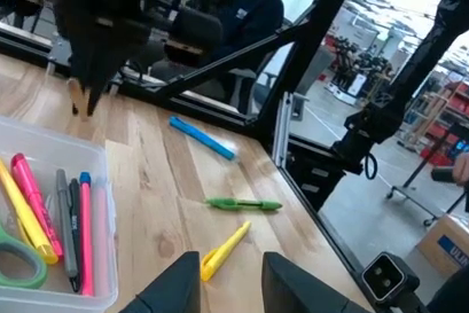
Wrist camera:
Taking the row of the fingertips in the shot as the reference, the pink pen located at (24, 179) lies above it.
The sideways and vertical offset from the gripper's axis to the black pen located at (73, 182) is 13.9 centimetres left and 4.8 centimetres down.
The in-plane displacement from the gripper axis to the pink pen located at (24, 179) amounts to 17.2 centimetres left and 3.5 centimetres down.
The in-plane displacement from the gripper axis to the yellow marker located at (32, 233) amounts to 14.2 centimetres left and 6.1 centimetres down.
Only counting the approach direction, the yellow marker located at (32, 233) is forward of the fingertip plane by 16.6 centimetres.
